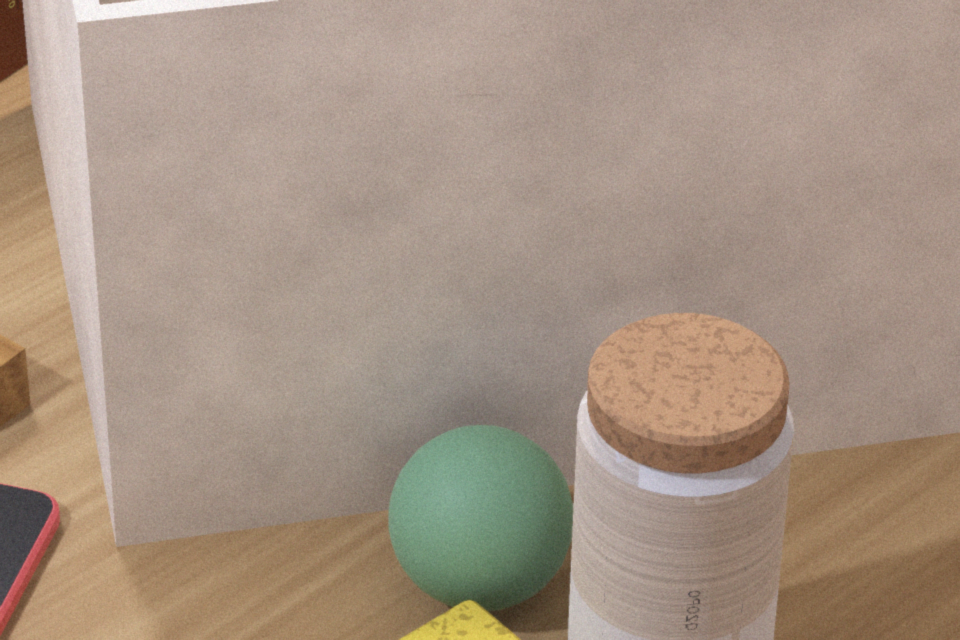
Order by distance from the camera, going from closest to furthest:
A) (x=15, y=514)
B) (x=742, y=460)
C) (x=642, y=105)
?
(x=742, y=460) → (x=642, y=105) → (x=15, y=514)

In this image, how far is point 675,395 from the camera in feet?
3.39

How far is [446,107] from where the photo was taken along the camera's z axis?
1.09 m

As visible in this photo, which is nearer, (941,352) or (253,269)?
(253,269)

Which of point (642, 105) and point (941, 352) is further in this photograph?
point (941, 352)

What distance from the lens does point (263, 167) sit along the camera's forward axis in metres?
1.09

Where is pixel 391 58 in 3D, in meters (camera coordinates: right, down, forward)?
(-0.028, -0.082, 1.077)

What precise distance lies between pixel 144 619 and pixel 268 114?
7.42 inches

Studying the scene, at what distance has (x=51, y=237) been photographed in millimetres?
1314

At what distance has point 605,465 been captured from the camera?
1038 millimetres

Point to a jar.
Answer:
(680, 484)

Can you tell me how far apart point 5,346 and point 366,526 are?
146 millimetres

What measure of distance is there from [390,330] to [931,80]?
0.20 meters

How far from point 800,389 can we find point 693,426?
0.19 metres

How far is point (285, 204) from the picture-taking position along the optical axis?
110.5 cm

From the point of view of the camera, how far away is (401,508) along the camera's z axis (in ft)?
3.73

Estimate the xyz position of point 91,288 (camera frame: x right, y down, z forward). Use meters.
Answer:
(-0.129, -0.010, 1.140)

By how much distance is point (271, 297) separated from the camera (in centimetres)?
112.9
